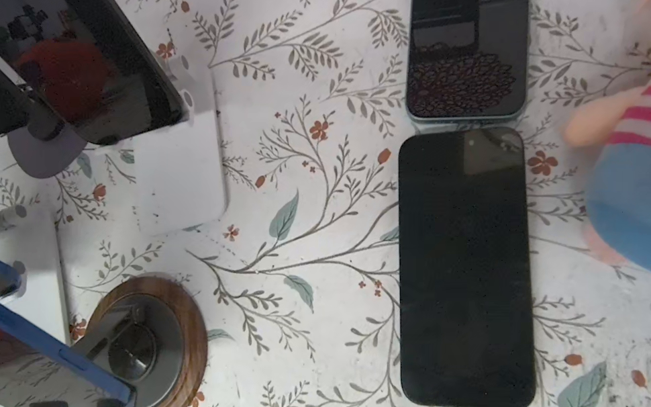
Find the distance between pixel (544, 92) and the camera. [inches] It's roughly 10.6 inches from the lens.
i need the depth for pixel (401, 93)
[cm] The camera is 29.4 centimeters from pixel (401, 93).
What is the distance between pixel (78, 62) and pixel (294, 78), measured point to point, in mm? Estimated: 130 millimeters.
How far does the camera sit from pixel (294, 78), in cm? Somewhere near 31.8 centimeters.
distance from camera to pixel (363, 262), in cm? 27.5 centimeters, roughly.
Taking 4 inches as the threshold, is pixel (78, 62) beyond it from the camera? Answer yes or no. Yes.
